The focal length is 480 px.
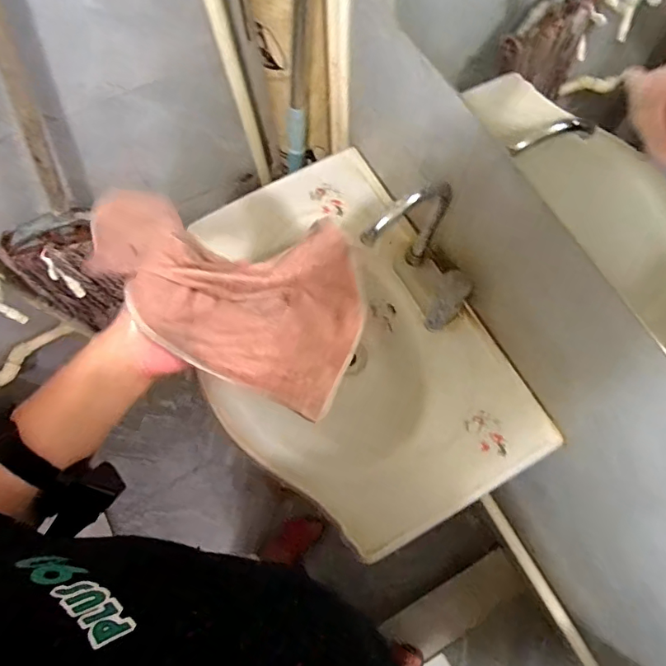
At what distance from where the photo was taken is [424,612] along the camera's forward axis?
4.149ft

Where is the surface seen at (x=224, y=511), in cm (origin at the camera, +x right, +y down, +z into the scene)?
(-30.6, 50.4, 135.5)

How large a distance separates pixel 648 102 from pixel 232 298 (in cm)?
52.3

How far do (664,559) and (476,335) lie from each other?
15.01 inches

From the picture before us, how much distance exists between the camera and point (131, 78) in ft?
2.54

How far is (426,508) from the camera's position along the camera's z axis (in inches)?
26.30

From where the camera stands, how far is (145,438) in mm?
1426

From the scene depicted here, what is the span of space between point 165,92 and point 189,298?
23.06 inches

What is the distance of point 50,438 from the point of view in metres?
0.37

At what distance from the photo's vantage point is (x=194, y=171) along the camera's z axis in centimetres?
100.0

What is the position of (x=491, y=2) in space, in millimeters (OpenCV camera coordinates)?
(345, -718, 1044)

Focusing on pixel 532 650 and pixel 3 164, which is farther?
pixel 532 650

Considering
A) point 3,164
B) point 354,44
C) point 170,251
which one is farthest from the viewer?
point 3,164

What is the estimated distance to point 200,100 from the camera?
88.9 centimetres

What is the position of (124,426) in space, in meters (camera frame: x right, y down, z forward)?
(-0.615, 0.275, 1.412)

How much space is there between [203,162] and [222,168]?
0.05m

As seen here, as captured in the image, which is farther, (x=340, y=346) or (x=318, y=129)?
(x=318, y=129)

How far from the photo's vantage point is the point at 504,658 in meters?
1.22

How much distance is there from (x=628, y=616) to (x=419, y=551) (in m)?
0.59

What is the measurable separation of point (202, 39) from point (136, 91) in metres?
0.14

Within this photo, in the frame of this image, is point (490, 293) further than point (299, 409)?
Yes

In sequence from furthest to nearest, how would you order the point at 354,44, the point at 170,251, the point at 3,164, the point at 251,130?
1. the point at 251,130
2. the point at 3,164
3. the point at 354,44
4. the point at 170,251

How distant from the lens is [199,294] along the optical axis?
1.478 ft
